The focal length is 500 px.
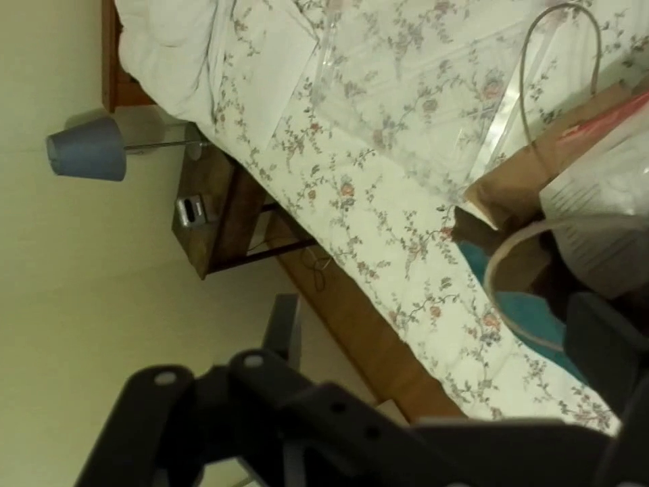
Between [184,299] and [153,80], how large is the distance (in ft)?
4.237

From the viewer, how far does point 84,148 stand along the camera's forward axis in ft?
4.897

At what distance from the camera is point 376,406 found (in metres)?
2.186

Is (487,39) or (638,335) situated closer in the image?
(638,335)

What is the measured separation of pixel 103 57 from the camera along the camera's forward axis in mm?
1456

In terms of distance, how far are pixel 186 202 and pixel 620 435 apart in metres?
1.833

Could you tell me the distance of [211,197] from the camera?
1.784 m

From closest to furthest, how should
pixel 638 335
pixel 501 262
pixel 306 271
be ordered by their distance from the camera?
pixel 638 335
pixel 501 262
pixel 306 271

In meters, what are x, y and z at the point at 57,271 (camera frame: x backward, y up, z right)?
(-2.030, -0.113, -1.070)

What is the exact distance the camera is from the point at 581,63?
1.849ft

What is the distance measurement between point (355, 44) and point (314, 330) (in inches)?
67.38

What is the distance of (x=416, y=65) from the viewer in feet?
2.422

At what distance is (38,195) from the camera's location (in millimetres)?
1718

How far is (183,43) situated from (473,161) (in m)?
0.759

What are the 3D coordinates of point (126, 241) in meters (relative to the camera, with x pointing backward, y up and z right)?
(-2.119, 0.009, -0.833)

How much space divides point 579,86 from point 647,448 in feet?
1.936

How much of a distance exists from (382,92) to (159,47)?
2.095 feet

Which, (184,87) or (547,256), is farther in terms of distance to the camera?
(184,87)

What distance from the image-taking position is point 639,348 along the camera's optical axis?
0.400 feet

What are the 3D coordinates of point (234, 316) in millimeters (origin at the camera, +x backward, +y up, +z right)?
(-2316, -338, -415)

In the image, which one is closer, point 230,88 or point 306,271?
point 230,88

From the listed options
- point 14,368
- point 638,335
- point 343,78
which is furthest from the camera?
point 14,368

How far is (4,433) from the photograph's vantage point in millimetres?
1746
